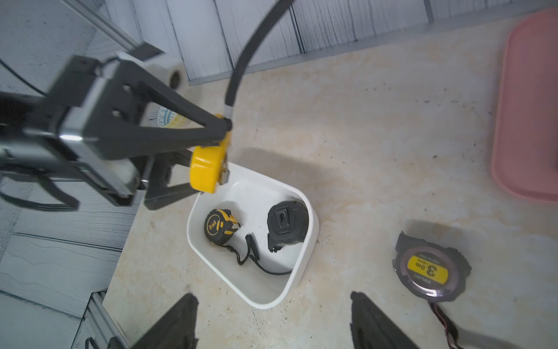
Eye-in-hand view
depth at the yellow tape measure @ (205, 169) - 13.8 cm
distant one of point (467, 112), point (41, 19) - point (41, 19)
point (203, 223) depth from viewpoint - 39.3 cm
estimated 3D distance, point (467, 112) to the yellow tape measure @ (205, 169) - 33.0 cm
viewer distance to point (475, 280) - 21.2 cm
